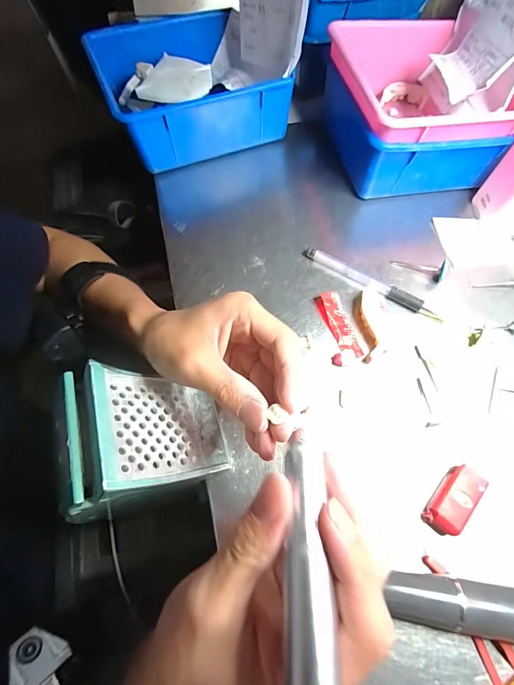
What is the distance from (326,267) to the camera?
312 millimetres

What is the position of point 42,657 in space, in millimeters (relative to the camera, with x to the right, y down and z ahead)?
(-121, 181, 194)

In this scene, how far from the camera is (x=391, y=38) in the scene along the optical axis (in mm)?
353

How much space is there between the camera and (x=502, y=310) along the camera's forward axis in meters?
0.295

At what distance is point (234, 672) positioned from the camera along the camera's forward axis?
0.121 metres

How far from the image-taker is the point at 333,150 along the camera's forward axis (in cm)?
38.1

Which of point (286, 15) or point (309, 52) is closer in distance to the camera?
point (286, 15)

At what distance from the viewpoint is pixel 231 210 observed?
1.178 ft

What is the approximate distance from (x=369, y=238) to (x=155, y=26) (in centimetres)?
32.4

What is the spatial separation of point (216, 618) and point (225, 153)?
397mm

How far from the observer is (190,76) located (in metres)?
0.364

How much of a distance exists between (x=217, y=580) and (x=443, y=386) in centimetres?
22.0

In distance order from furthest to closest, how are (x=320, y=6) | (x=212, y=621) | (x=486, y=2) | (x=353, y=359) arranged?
(x=320, y=6) → (x=486, y=2) → (x=353, y=359) → (x=212, y=621)

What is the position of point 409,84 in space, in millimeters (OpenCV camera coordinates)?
(174, -288, 386)

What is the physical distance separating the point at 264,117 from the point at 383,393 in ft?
0.989

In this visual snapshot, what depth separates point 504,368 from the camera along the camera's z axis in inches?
10.42

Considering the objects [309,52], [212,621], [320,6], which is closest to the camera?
[212,621]

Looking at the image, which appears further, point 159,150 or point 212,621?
point 159,150

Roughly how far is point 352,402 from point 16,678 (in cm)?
25.6

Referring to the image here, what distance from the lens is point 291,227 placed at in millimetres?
337

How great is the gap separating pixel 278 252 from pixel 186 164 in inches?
5.78

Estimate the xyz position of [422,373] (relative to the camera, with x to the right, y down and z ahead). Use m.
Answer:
(0.135, 0.027, 0.265)
